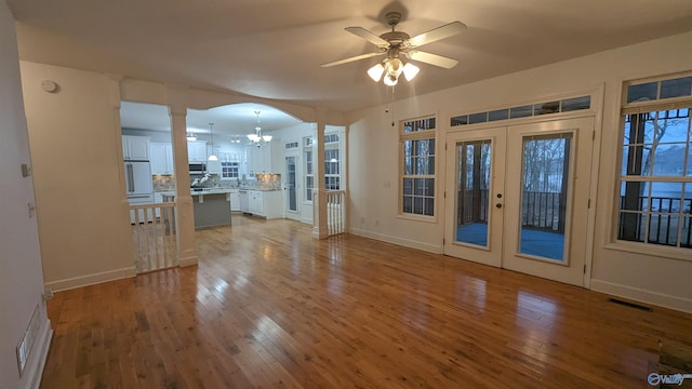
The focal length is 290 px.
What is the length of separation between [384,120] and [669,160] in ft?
12.5

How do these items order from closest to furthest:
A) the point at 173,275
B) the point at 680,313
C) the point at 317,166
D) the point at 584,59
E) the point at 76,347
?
the point at 76,347 < the point at 680,313 < the point at 584,59 < the point at 173,275 < the point at 317,166

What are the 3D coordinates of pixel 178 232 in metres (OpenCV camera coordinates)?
(-2.43, 0.56, 4.29)

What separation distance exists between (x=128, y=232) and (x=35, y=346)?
77.3 inches

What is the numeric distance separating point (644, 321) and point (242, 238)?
19.5 ft

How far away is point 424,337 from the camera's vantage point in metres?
2.47

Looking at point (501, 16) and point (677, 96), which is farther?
point (677, 96)

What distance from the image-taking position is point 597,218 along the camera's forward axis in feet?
10.9

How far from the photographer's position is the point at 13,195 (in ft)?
6.30

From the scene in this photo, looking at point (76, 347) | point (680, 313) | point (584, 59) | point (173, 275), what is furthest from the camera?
point (173, 275)

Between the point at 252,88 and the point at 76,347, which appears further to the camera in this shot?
the point at 252,88

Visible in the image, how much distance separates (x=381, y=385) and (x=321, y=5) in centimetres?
272

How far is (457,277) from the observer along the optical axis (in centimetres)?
381

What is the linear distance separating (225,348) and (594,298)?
12.2 ft

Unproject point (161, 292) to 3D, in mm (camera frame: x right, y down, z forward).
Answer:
(-2138, 1135, 3414)

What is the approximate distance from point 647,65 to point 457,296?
3.03 meters

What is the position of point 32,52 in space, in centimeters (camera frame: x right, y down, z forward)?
(-314, -143, 295)

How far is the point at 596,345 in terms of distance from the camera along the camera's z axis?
2.34 m

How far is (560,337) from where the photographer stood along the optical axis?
96.5 inches

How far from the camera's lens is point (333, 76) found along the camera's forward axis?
3822 millimetres

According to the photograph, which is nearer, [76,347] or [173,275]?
[76,347]

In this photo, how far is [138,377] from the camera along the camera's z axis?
2023 millimetres

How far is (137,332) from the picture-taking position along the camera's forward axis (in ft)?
8.50
